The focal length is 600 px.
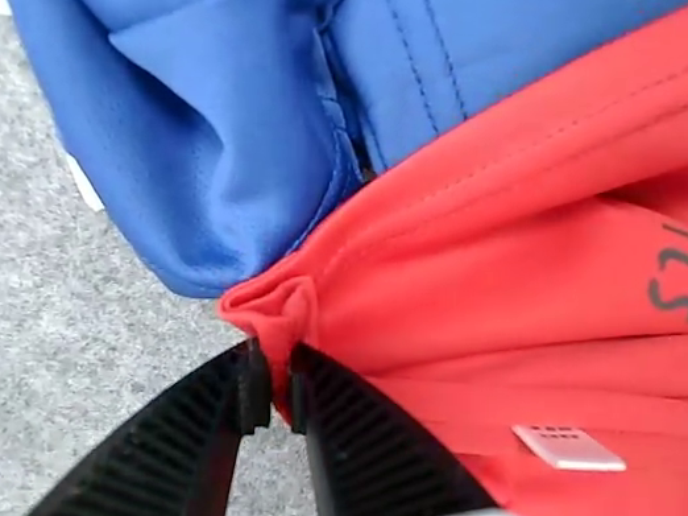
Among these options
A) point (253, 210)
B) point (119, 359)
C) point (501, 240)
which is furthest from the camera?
point (119, 359)

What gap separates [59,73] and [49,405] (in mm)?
116

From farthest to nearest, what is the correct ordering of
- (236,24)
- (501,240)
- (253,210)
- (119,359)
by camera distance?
(119,359) → (501,240) → (253,210) → (236,24)

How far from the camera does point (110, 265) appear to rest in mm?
165

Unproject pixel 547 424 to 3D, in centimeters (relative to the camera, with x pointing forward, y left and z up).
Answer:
(16.2, -5.3, -4.3)

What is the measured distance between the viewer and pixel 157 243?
0.380 feet

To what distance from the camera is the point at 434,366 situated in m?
0.155

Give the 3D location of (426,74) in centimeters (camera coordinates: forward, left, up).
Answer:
(11.5, -1.5, 3.5)

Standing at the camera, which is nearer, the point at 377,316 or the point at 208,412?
the point at 208,412

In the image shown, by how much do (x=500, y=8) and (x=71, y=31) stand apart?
75 millimetres

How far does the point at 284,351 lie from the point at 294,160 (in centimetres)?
4.4

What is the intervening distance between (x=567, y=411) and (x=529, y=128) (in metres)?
0.081

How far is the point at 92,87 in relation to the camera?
104mm

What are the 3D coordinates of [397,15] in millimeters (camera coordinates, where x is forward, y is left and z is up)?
(109, -10, 44)

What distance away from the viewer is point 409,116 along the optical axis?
4.67 inches

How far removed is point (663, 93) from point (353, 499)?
90 millimetres

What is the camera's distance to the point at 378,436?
98 millimetres

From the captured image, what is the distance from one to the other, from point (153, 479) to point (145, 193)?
5.3cm

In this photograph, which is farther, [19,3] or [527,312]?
[527,312]

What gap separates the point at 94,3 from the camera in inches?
3.74

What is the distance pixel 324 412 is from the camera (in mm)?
104

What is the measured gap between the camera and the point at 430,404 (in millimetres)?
158

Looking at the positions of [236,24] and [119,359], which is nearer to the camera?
[236,24]
